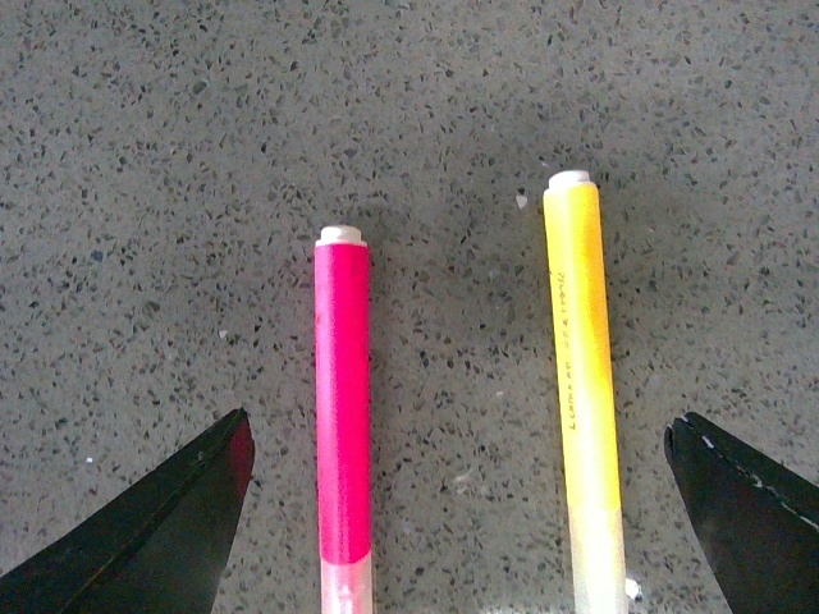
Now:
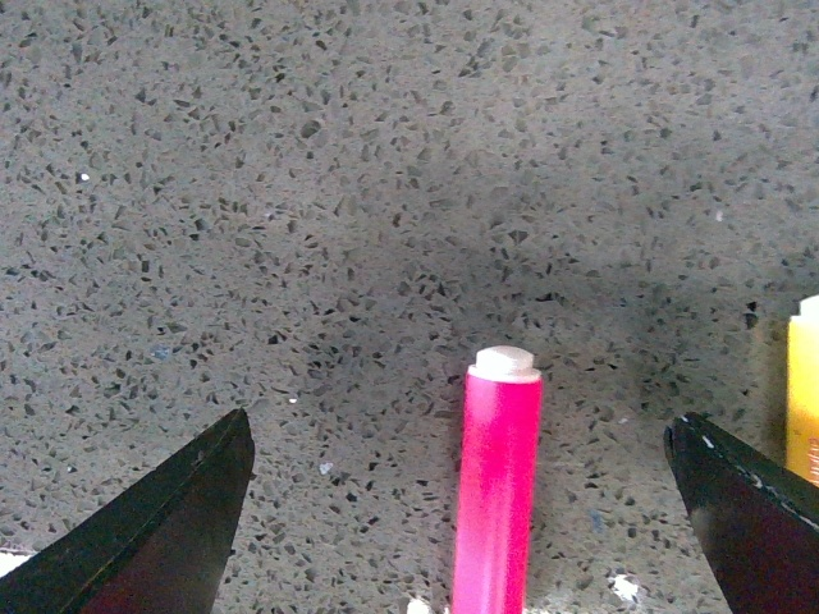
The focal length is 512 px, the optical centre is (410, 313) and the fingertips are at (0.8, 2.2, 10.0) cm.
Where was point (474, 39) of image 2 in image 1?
[310, 16]
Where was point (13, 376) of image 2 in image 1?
out of view
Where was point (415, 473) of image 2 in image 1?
[288, 330]
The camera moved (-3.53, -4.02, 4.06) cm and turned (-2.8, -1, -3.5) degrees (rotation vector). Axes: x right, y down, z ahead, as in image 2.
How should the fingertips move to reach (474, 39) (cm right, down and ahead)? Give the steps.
In image 1: (310, 16)
Lens distortion: small
With the camera's turn undone = (310, 16) rotated by (2.8, 1, 3.5) degrees = (336, -23)
Parallax in x = 336 - 474 = -138 px
Pixels from centre = 336 - 410 = -74 px
Depth = (focal length · move right - pixels from centre · move ahead) / parallax = (512 · (-3.53) - (-74) · 4.06) / (-138) = (-1807.36 - (-300.44)) / (-138) = -1506.92 / (-138) = 10.9 cm
Right of the camera = (x - centre x) · depth / focal length = (474 - 410) · 10.9 / 512 = 1.4 cm
Down from the camera = (y - centre y) · depth / focal length = (39 - 313) · 10.9 / 512 = -5.8 cm
Offset = (right, down, depth) - fingertips = (1.4, -5.8, 10.9) - (0.8, 2.2, 10.0) = (0.6, -8.0, 0.9) cm
Between the fingers? no
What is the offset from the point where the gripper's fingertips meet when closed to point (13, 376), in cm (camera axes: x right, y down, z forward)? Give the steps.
In image 1: out of view, so can't triangulate
Depth by eye ≈ 12.0 cm
Right of the camera = (x - centre x) · depth / focal length = (13 - 410) · 12.0 / 512 = -9.3 cm
Down from the camera = (y - centre y) · depth / focal length = (376 - 313) · 12.0 / 512 = 1.5 cm
Offset = (right, down, depth) - fingertips = (-9.3, 1.5, 12.0) - (0.8, 2.2, 10.0) = (-10.1, -0.7, 2.0) cm
Between the fingers? no
